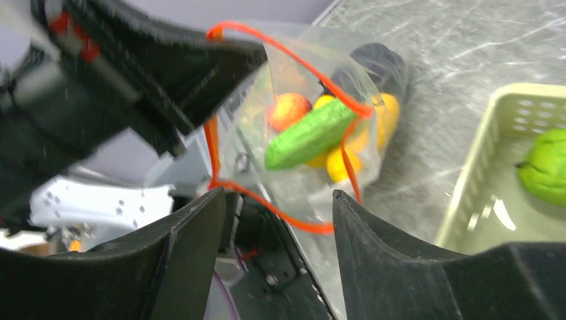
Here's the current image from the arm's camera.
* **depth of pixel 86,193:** 353 mm.
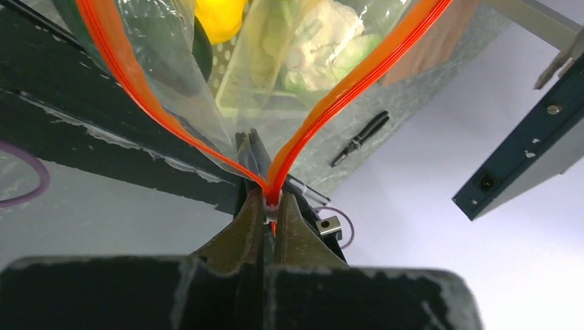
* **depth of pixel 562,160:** 483 mm.
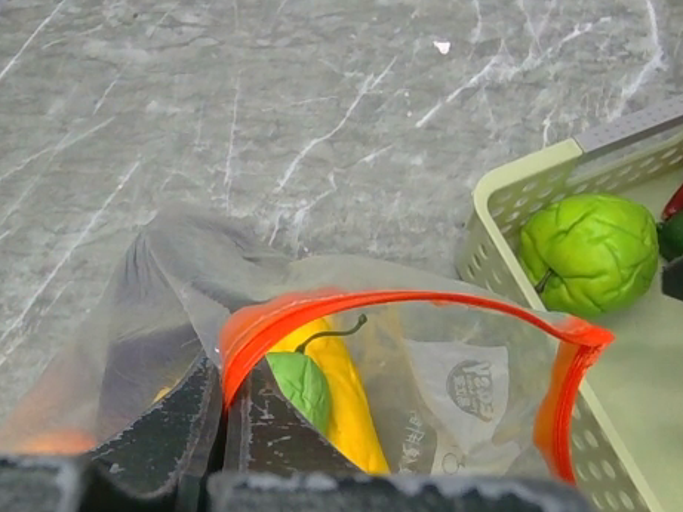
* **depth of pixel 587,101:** 452 mm.
